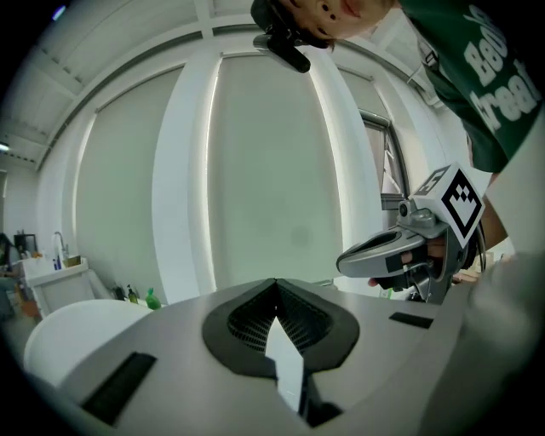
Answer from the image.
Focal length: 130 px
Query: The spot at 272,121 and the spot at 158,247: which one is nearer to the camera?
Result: The spot at 158,247.
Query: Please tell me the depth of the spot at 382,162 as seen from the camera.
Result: 1.000 m.
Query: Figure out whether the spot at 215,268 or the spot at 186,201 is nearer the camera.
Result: The spot at 186,201.
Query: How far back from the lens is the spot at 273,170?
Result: 0.661 m.
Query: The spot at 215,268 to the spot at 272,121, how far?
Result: 0.907 m.
